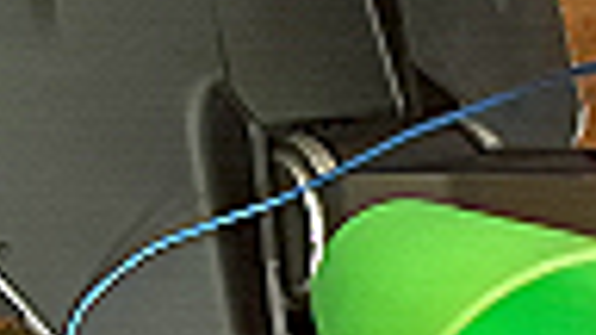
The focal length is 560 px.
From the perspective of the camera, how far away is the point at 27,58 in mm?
375

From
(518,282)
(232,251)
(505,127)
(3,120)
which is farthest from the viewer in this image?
(505,127)

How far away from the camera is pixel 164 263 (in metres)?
0.397

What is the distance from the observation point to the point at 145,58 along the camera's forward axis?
0.411 meters

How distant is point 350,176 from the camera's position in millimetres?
344

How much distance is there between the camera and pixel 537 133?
611mm

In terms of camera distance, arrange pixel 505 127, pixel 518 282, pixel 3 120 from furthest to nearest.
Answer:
pixel 505 127, pixel 3 120, pixel 518 282

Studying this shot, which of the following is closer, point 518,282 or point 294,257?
point 518,282

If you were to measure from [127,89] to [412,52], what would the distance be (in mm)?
278

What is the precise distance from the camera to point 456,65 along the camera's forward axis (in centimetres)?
56.8

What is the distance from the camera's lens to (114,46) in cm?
40.3

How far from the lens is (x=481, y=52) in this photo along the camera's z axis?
1.927ft

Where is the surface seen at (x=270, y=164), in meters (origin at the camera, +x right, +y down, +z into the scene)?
(-0.020, -0.002, 0.393)

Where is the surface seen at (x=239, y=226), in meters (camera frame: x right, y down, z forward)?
(-0.044, 0.043, 0.416)

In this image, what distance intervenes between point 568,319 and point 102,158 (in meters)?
0.314

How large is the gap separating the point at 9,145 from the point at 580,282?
0.342 meters

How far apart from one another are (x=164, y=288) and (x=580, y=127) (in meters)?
0.492

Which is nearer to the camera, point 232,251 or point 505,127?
point 232,251

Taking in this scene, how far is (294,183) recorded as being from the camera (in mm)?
371

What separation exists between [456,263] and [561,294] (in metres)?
0.051

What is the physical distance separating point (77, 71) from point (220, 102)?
0.107m

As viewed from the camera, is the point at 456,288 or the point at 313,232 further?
the point at 313,232

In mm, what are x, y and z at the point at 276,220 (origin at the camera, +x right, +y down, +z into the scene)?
(-16, 36, 392)
